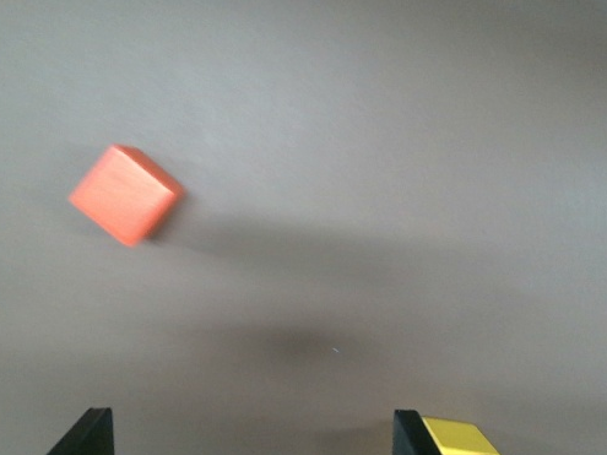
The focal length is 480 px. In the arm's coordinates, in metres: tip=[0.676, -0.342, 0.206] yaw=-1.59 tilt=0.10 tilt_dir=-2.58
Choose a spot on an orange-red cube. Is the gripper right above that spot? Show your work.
Orange-red cube: at (126, 194)
Where the gripper would land: (256, 272)
Offset right in the image ≈ -0.083 m
Offset up in the image ≈ 0.067 m
Image right, in the arm's axes = (cos(yaw), sin(yaw)) = (cos(-1.59), sin(-1.59)) = (-0.019, -1.000)
Image up, in the arm's axes = (-sin(yaw), cos(yaw)) = (1.000, -0.019)
Move = offset right * image right + offset up * image up = -0.083 * (-0.019, -1.000) + 0.067 * (1.000, -0.019) = (0.069, 0.082) m
Goal = tip + move = (0.676, -0.342) + (0.069, 0.082) = (0.745, -0.260) m
Length of the move = sqrt(0.069^2 + 0.082^2) = 0.107 m
Lined up (within 0.02 m)? 0.107 >= 0.02, so no
